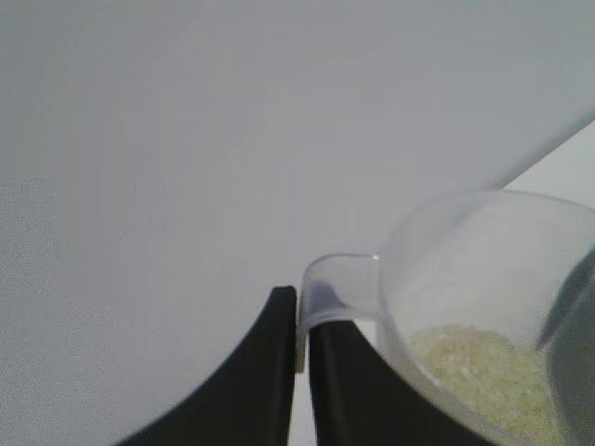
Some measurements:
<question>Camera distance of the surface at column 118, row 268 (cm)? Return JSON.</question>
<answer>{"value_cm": 34.2}</answer>
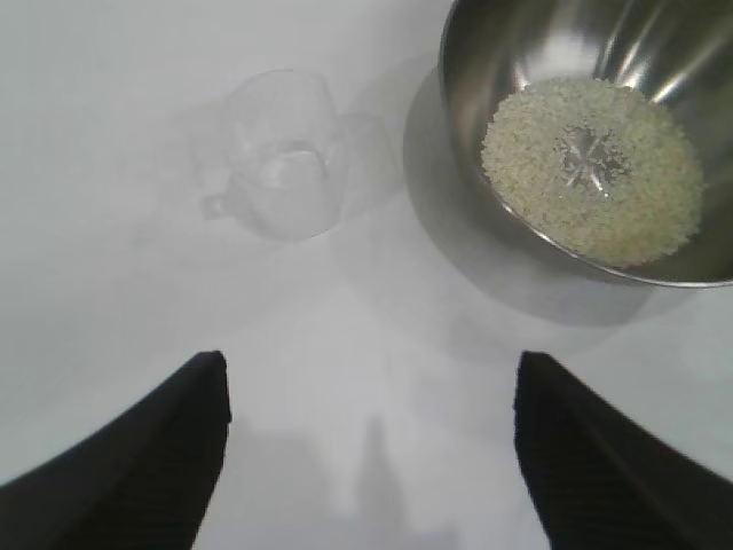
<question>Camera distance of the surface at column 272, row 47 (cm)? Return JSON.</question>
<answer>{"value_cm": 39.6}</answer>
